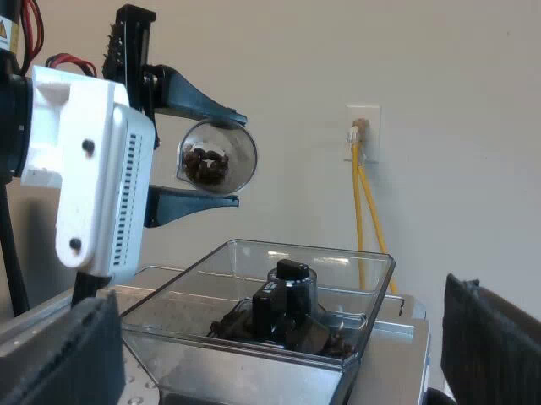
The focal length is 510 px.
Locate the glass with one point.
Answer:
[218,159]

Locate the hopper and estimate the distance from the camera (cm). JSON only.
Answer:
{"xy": [296, 249], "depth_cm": 40.4}

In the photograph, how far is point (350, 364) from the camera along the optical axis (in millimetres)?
258

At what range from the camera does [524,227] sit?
1.041m

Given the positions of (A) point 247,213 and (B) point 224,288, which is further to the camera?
(A) point 247,213

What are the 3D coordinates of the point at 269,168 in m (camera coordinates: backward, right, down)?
(-1.179, -0.020, -0.100)

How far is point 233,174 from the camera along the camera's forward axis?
0.369 m

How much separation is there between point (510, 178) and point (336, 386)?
35.43 inches

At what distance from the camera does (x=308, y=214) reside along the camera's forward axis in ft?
3.870

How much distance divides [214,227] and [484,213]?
0.617 meters

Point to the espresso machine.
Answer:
(397, 359)

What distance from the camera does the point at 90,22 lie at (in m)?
1.230

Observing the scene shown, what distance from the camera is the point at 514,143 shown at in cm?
101.4

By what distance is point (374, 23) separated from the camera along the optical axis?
1031 millimetres

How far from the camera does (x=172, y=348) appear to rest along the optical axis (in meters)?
0.277

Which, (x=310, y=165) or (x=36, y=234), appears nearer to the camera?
(x=310, y=165)

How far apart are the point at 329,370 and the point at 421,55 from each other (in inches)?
35.36

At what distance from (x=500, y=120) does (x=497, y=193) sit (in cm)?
14.6

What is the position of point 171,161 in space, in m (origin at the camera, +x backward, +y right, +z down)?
(-1.257, -0.259, -0.123)
